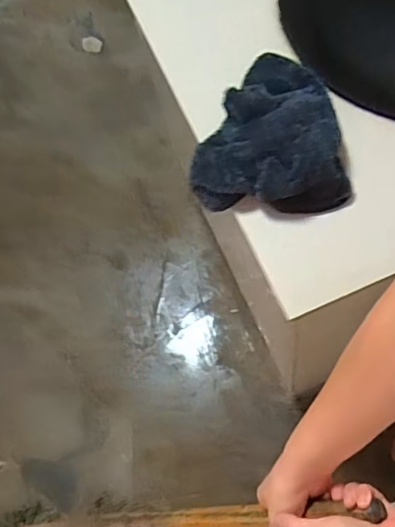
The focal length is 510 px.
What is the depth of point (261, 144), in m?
0.647
